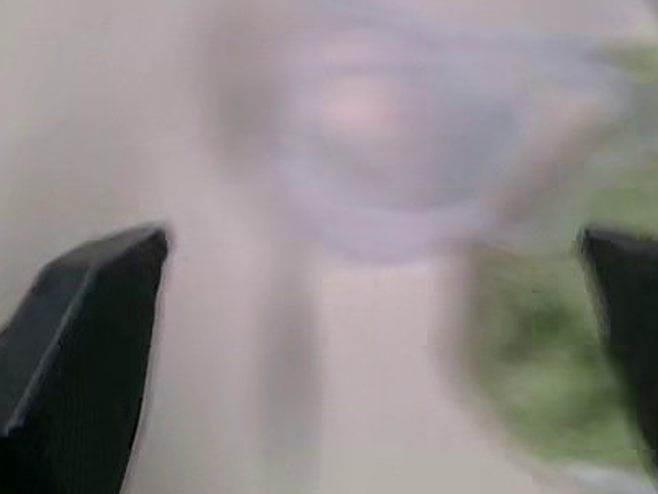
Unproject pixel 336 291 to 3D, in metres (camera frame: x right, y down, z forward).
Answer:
(0.002, 0.015, 0.218)

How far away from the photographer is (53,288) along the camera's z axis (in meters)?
0.070

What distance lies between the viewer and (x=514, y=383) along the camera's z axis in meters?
0.196

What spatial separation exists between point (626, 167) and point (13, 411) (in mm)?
216

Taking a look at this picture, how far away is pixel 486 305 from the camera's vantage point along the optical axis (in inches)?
8.32

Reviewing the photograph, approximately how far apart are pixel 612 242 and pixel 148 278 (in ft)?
0.217

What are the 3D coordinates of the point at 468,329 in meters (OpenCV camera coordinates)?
(0.046, 0.027, 0.214)

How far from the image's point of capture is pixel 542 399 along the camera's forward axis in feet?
0.637

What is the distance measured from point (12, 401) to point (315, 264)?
0.544 ft

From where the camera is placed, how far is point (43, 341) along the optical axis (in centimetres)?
6.3

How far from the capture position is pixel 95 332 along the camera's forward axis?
0.229ft

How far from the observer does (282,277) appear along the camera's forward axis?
0.217 m

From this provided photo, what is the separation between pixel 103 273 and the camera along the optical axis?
74 millimetres

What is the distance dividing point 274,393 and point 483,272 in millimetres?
84

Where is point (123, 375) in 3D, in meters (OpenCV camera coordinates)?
(-0.025, 0.015, 0.078)

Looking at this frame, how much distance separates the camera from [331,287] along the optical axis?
21.8cm
